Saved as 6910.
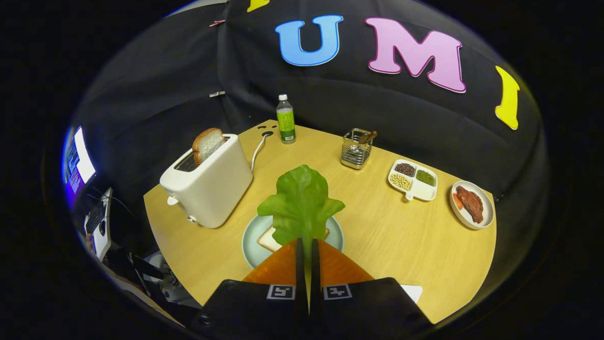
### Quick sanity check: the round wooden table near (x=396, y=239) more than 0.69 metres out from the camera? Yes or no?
No

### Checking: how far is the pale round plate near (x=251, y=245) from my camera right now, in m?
Roughly 0.276 metres.

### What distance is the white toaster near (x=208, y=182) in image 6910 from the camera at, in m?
It's about 0.289 metres away.

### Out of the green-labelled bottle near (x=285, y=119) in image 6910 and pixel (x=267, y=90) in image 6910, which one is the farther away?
Pixel (x=267, y=90) in image 6910 lies farther out.

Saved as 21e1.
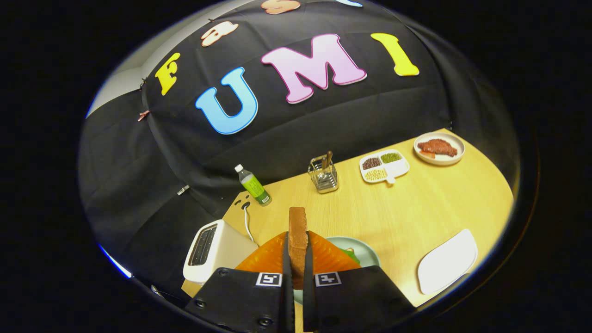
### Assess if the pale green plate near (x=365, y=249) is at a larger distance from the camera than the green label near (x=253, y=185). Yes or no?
No

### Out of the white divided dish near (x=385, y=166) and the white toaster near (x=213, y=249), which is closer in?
It looks like the white toaster is nearer.

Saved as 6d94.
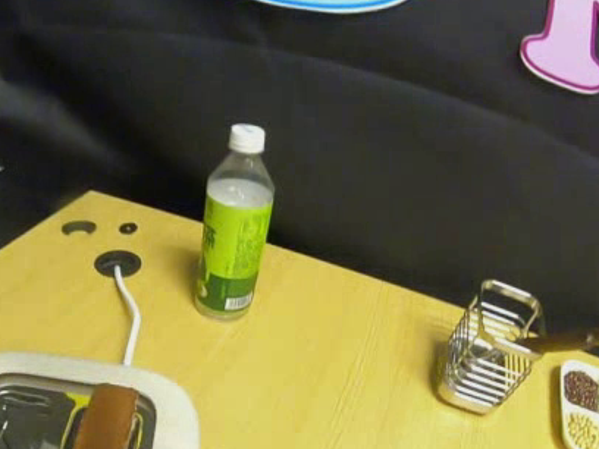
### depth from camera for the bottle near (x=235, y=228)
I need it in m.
0.429 metres or so.

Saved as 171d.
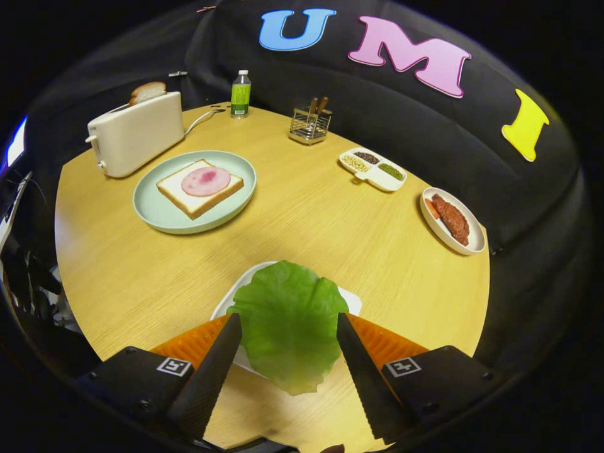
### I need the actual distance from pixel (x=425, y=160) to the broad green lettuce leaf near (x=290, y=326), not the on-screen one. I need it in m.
It's about 0.624 metres.

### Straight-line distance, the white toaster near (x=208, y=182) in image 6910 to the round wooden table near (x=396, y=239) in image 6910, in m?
Approximately 0.404 metres.

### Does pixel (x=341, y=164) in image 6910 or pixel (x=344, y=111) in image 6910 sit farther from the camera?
That would be pixel (x=344, y=111) in image 6910.

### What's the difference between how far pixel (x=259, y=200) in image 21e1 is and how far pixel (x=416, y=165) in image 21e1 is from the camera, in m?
0.197 metres more distance.

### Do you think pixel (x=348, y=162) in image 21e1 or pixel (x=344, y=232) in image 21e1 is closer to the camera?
It's pixel (x=344, y=232) in image 21e1.

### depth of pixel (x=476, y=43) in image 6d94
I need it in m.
Estimated at 0.482 metres.

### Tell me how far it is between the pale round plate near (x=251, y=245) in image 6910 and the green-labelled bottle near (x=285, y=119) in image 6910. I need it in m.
Around 0.474 metres.

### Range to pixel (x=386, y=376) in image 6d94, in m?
It's 0.445 metres away.

